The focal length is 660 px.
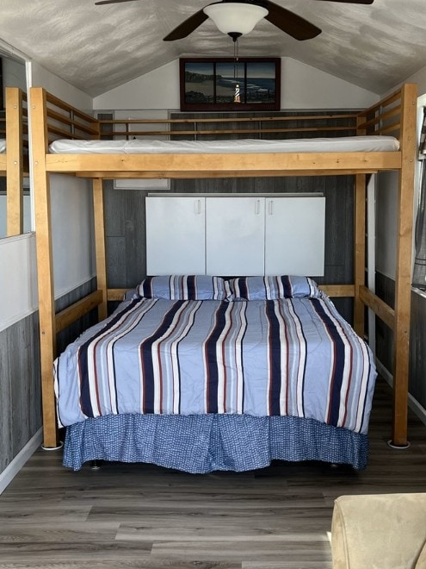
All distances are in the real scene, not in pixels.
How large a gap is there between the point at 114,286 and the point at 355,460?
112 inches

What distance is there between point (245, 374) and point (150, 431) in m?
0.57

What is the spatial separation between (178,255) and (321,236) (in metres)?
1.16

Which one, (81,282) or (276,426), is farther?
(81,282)

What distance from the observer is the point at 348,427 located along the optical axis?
328 centimetres

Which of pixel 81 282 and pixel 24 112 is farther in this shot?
pixel 81 282

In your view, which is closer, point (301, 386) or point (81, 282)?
point (301, 386)

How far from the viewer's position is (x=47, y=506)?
3093 millimetres

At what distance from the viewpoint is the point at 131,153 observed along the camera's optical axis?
11.9 ft

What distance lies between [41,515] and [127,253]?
2.80m

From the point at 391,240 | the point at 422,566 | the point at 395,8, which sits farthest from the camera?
the point at 391,240

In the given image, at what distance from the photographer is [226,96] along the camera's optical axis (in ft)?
17.0

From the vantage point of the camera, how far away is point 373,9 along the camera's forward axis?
3385mm

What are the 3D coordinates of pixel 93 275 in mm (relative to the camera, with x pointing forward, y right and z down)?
(5268, -960, -73)

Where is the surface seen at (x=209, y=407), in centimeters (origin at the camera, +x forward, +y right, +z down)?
(328, -2, 61)

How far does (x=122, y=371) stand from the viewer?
3.31 metres

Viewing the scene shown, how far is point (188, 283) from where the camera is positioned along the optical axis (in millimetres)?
4929

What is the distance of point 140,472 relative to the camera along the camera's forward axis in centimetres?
346

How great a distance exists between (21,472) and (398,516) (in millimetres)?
2289

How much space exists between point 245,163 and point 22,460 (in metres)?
2.00

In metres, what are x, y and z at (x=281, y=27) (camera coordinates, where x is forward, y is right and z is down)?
(3.36, 0.36, -1.33)

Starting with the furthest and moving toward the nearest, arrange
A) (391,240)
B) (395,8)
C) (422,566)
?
1. (391,240)
2. (395,8)
3. (422,566)

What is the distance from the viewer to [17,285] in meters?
3.51
